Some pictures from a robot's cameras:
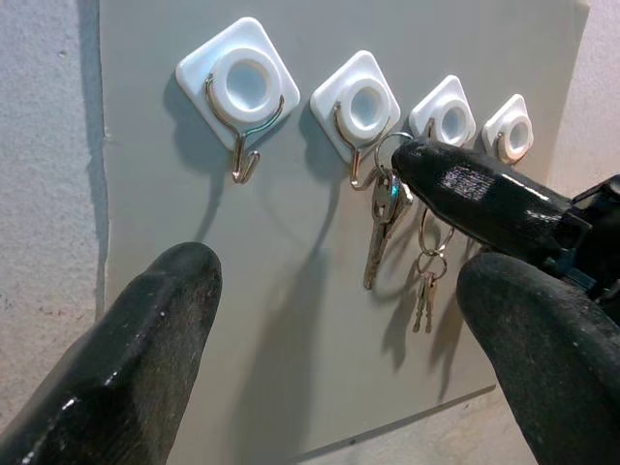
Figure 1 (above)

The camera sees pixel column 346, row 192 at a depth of 8.4 in.
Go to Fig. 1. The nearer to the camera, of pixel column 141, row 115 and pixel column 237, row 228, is pixel column 141, row 115.
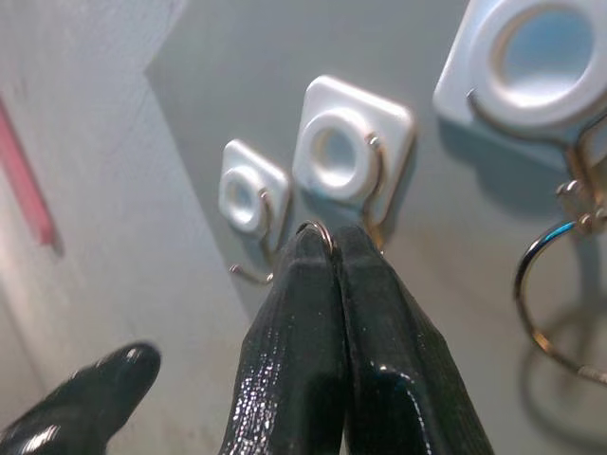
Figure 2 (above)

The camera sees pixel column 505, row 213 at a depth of 4.0 in.
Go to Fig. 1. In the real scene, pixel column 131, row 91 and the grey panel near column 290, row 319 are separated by 5.2 in, point to point.
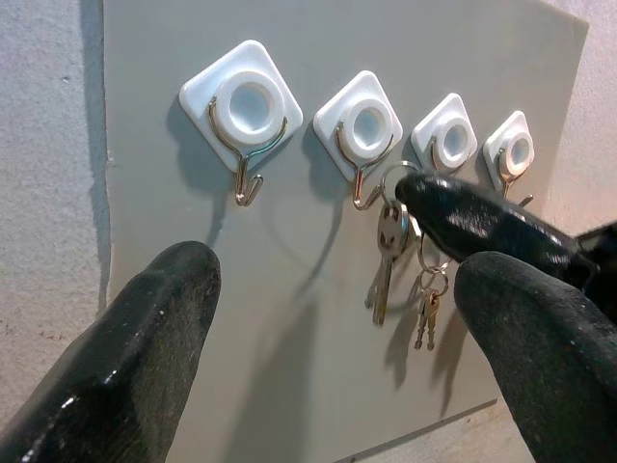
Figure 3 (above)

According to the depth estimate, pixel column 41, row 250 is 6.0 in from the camera.
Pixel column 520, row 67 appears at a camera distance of 10.0 in.
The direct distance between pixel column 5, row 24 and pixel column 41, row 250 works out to 3.2 in.
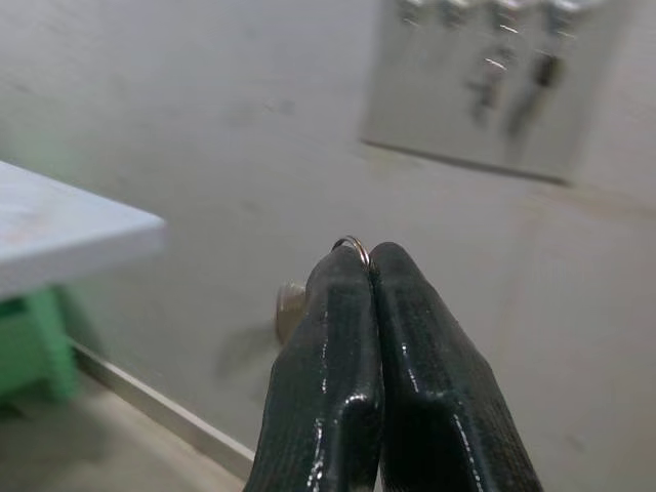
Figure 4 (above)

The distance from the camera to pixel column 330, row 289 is 2.9 in.
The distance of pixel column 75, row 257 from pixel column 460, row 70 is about 21.5 in.
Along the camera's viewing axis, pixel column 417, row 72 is 22.9 in out.
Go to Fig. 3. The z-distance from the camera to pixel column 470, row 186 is 6.4 in.
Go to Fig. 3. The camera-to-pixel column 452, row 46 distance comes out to 8.7 in.
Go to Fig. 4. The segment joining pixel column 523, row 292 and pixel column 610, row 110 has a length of 10.0 in.
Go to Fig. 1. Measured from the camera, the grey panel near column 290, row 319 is 8.5 in away.
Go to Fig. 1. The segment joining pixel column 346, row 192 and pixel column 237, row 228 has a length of 2.5 in.
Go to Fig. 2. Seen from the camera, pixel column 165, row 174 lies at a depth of 10.2 in.
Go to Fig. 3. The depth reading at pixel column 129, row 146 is 6.1 in.
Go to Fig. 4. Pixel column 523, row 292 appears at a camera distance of 23.0 in.
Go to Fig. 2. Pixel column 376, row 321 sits 2.5 in from the camera.
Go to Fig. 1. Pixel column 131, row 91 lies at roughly 6.0 in from the camera.
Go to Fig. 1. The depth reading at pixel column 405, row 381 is 10.9 in.
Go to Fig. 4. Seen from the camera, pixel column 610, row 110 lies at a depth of 19.1 in.
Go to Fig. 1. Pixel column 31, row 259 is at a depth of 6.1 in.
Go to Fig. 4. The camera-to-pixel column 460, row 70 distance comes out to 21.6 in.
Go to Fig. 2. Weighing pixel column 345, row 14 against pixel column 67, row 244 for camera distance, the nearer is pixel column 345, row 14.
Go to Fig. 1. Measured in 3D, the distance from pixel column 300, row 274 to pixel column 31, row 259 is 4.7 in.
